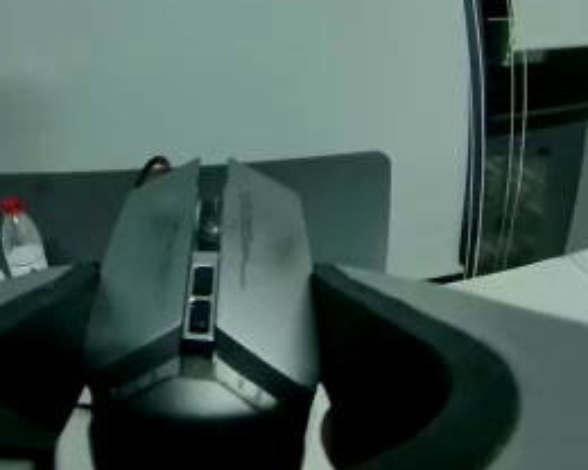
Query: Depth to the spot at pixel (338, 188), please.
Result: ~47.0 cm
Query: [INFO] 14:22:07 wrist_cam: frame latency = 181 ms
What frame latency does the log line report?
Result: 181 ms
Query: If I'm looking through this camera, how far away is the computer mouse at pixel (206, 290)?
Result: ~10.7 cm
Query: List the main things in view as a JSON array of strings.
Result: ["dark grey mouse-like device", "bottle", "grey panel", "pale wall", "hanging cables", "white surface"]
Query: From where this photo was taken, how far away is the spot at pixel (127, 116)?
Result: ~56.6 cm
Query: distance camera the spot at pixel (310, 238)
Result: ~50.6 cm
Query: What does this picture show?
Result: A dark grey device resembling a computer mouse fills the foreground, with a bottle, a grey panel, a pale wall and hanging cables behind it.
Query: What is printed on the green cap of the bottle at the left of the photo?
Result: The bottle's cap is red, not green.
